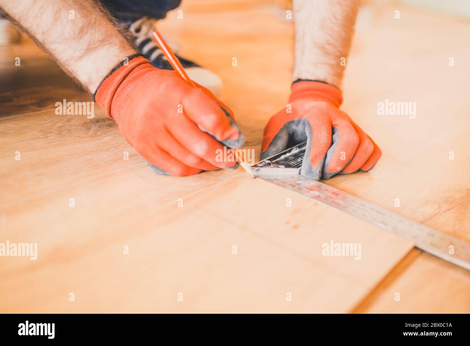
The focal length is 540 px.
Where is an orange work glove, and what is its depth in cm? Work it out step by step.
Position in the image: (167, 118)
Edges: (106, 77), (236, 164)
Span in the image = sqrt((236 - 106)**2 + (164 - 77)**2) = 156 px
Real span ~ 15.3 cm
Depth = focal length * real span / span in the image = 540 * 15.3 / 156 = 53.0 cm
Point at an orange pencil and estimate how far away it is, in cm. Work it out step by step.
Position in the image: (188, 81)
Edges: (154, 31), (253, 177)
Span in the image = sqrt((253 - 154)**2 + (177 - 31)**2) = 176 px
Real span ~ 17.8 cm
Depth = focal length * real span / span in the image = 540 * 17.8 / 176 = 54.6 cm
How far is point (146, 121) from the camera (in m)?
0.524
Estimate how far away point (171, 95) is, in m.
0.523
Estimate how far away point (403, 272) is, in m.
0.465
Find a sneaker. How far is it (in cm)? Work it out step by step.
Position in the image: (161, 59)
Edges: (124, 23), (220, 91)
Span in the image = sqrt((220 - 124)**2 + (91 - 23)**2) = 118 px
Real span ~ 17.5 cm
Depth = focal length * real span / span in the image = 540 * 17.5 / 118 = 80.1 cm
